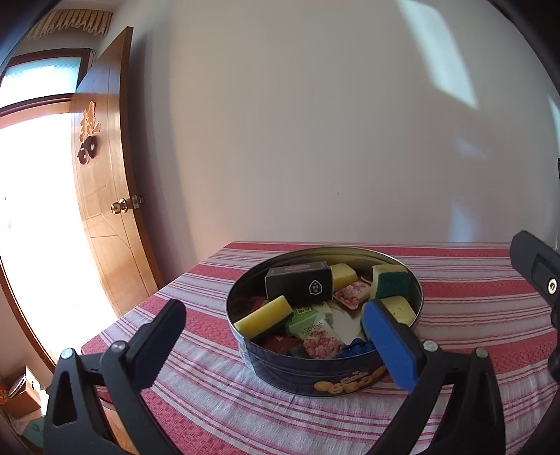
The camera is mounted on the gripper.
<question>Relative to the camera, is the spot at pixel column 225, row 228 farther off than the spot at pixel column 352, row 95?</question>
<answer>yes</answer>
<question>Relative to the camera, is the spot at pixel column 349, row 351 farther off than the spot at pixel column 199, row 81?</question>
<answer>no</answer>
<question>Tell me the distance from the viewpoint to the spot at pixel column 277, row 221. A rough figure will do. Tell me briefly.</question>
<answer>0.63 metres.</answer>
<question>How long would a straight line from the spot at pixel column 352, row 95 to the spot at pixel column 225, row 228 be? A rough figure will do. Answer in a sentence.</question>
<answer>My estimate is 0.56 metres.</answer>
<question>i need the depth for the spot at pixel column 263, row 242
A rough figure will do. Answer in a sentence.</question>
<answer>The depth is 0.68 metres.</answer>
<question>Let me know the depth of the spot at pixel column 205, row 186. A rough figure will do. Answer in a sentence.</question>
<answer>The camera is 0.68 metres from the spot at pixel column 205, row 186.</answer>
